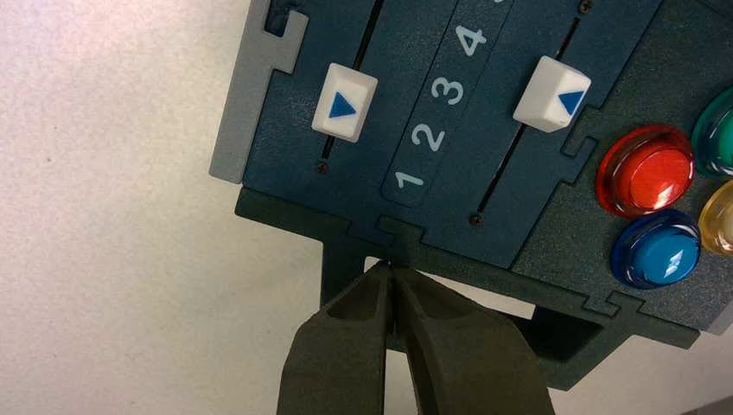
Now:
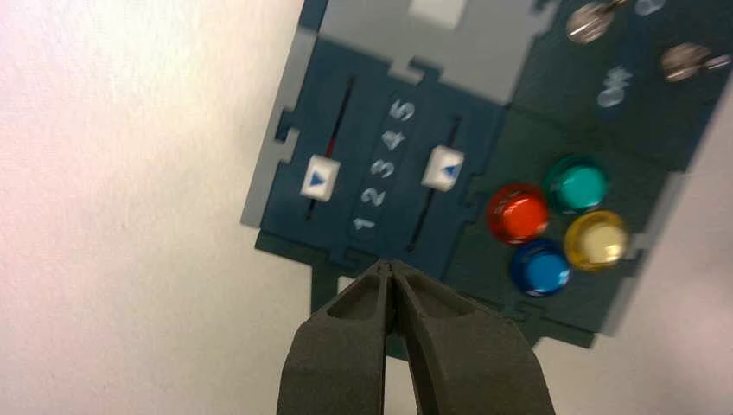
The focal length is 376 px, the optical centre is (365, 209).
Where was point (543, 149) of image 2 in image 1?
[707, 68]
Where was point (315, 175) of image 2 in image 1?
[338, 101]
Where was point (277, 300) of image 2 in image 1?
[267, 259]
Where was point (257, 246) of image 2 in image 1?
[238, 210]
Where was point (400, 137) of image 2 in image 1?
[479, 37]
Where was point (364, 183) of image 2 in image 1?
[414, 116]
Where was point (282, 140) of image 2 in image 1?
[277, 33]
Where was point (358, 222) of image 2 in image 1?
[399, 178]
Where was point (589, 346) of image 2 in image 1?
[689, 347]
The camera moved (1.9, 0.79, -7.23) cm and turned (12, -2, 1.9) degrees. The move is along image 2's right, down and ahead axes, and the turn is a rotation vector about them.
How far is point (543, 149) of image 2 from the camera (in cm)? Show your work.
Match in image 1: (707, 68)
Lens distortion: small
With the camera's turn undone = (707, 68) rotated by (-12, 2, -1.9) degrees = (707, 139)
Disparity in x = 707 - 543 = 164 px
Pixels from centre = 707 - 365 = 342 px
Depth = (focal length × move right - pixels from centre × move ahead) / disparity = (376 × 1.9 - 342 × (-7.23)) / 164 = (714.4 - (-2472.66)) / 164 = 3187.06 / 164 = 19.4 cm
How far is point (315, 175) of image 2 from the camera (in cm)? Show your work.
Match in image 1: (338, 101)
Lens distortion: small
With the camera's turn undone = (338, 101) rotated by (-12, 2, -1.9) degrees = (350, 183)
Disparity in x = 350 - 315 = 35 px
Pixels from centre = 350 - 365 = -15 px
Depth = (focal length × move right - pixels from centre × move ahead) / disparity = (376 × 1.9 - (-15) × (-7.23)) / 35 = (714.4 - 108.45) / 35 = 605.95 / 35 = 17.3 cm
